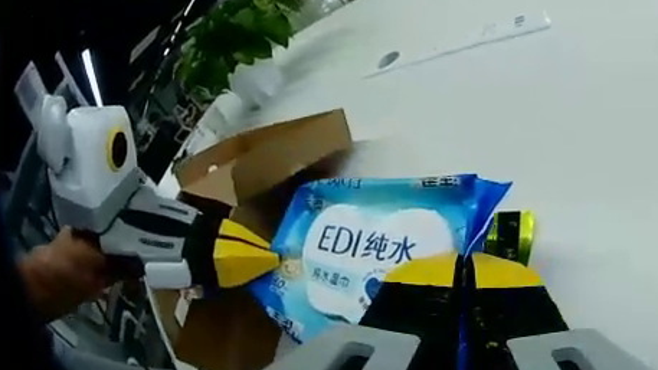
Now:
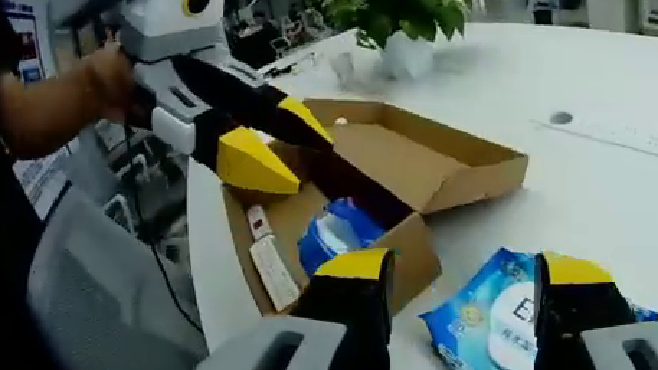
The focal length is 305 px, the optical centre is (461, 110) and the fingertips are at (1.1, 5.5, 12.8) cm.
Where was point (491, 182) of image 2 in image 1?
[303, 148]
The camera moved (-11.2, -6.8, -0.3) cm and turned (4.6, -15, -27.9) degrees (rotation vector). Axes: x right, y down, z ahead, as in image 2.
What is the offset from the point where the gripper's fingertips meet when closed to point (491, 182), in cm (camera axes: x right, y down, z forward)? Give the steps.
In image 1: (303, 148)
Lens distortion: too large to triangulate
Depth: about 28.5 cm
Right of the camera = (x - centre x) * depth / focal length = (491 - 461) * 28.5 / 305 = 2.8 cm
Down from the camera = (y - centre y) * depth / focal length = (182 - 110) * 28.5 / 305 = 6.7 cm
Offset = (right, down, depth) - fingertips = (2.8, 6.7, 28.5) - (1.1, 5.5, 12.8) = (1.7, 1.2, 15.7) cm
If I closed now, would that point be between the fingertips? no
